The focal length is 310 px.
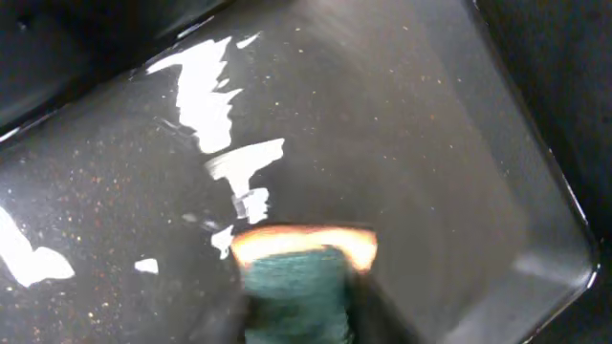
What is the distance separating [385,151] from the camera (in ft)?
0.377

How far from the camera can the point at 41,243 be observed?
0.314 ft

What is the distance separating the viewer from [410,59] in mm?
115

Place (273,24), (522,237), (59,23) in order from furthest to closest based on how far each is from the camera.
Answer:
(522,237), (273,24), (59,23)

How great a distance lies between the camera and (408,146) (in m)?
0.117

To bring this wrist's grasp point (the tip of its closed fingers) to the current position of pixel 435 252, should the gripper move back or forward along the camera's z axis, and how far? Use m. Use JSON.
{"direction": "forward", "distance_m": 0.025}

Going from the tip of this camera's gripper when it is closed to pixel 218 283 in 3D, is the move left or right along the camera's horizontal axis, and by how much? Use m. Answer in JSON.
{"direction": "left", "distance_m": 0.029}

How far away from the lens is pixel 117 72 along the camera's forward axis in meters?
0.096

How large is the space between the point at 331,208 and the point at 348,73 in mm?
49

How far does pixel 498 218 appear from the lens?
124 millimetres

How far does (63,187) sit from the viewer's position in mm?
96

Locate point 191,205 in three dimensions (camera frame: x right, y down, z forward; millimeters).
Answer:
(-38, 11, 103)

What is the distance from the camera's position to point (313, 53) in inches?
4.29

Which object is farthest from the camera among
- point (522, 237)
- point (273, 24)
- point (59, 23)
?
point (522, 237)

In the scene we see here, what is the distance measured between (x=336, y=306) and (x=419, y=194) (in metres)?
0.056

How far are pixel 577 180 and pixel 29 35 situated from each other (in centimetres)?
18.3

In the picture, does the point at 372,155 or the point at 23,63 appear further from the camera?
the point at 372,155

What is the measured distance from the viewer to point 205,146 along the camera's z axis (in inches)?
4.07

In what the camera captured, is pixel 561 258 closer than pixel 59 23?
No

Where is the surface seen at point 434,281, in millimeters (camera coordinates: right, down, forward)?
(50, 42, 120)

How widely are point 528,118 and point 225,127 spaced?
0.119 meters

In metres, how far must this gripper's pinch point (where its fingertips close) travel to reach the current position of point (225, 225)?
0.033

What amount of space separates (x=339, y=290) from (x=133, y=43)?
9.3 cm

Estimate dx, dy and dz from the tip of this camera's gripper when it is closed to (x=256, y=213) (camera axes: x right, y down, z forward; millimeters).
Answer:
(-16, -20, 12)

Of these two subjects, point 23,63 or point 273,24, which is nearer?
point 23,63

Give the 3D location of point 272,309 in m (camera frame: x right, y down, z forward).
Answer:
(-0.009, 0.037, 0.084)

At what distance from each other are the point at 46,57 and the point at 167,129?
0.035m
